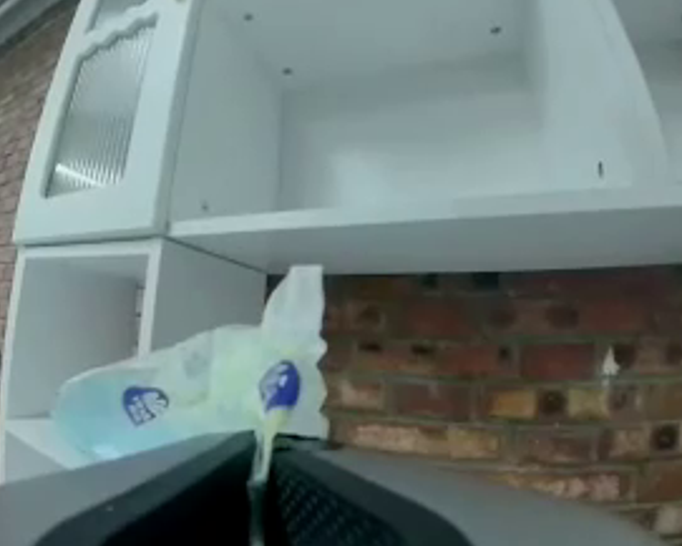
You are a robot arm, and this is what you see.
Q1. am i right that the point at (582,217) is further from camera than the point at (152,232)
Return a boolean.
A1. false

Q2. am i right that the point at (152,202) is further from camera than the point at (71,345)
Return a boolean.
A2. false

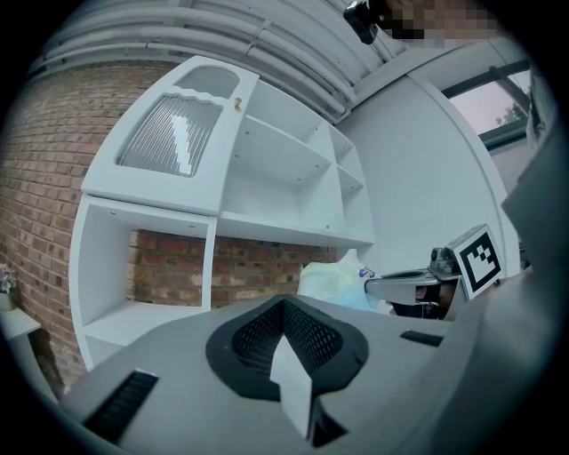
Q3. am i right that the pack at (336,283) is further from camera than the point at (265,124)
Return a boolean.
A3. false

Q4. am i right that the point at (208,298) is further from camera than the point at (240,299)
Return a boolean.
A4. false

